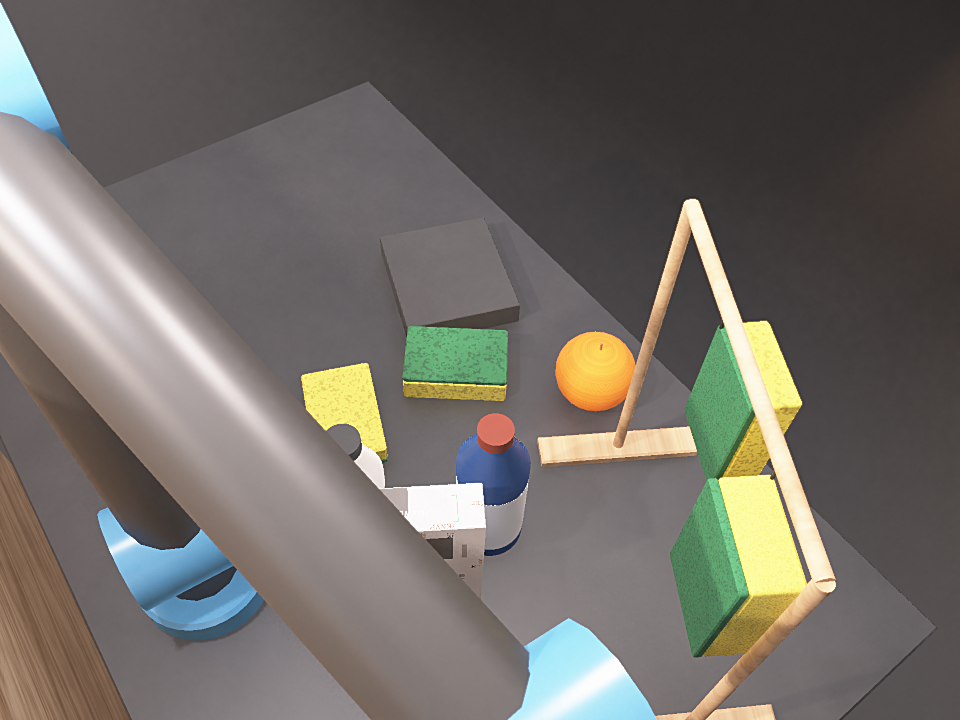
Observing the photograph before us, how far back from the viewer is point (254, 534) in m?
0.343

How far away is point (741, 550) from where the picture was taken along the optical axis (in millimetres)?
459

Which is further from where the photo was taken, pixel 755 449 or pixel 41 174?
pixel 755 449

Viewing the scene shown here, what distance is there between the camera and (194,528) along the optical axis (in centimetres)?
64.9

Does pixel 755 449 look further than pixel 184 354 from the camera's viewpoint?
Yes

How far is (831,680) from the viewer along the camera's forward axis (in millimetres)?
733

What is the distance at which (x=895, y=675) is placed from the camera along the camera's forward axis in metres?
1.488

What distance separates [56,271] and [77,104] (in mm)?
2327

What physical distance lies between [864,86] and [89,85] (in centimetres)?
226.5

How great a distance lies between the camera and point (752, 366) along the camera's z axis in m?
0.501

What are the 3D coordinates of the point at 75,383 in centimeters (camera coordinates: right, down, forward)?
(-17.5, 1.0, 36.5)

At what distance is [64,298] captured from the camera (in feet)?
1.154

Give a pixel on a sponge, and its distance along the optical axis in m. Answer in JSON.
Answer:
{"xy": [732, 407], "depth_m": 0.538}

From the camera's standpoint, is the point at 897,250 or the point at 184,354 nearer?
the point at 184,354

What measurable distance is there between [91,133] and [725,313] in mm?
2219

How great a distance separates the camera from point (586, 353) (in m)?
0.843

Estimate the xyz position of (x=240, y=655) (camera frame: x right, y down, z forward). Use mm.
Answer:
(-209, 257, 733)

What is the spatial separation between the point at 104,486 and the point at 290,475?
298 millimetres
